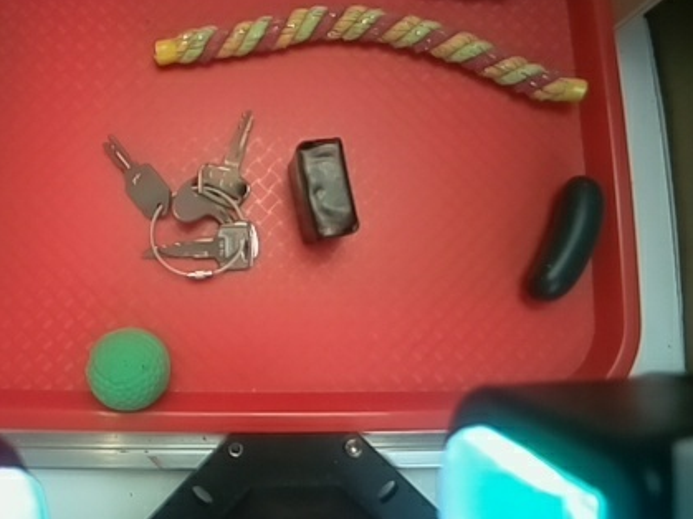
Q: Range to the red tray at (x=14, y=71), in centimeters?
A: 28.3 centimeters
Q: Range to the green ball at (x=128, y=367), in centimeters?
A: 25.6 centimeters
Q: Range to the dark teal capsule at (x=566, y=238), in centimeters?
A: 31.0 centimeters
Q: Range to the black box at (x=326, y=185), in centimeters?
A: 26.6 centimeters
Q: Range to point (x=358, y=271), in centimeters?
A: 30.6 centimeters
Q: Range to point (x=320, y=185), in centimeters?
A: 26.6 centimeters
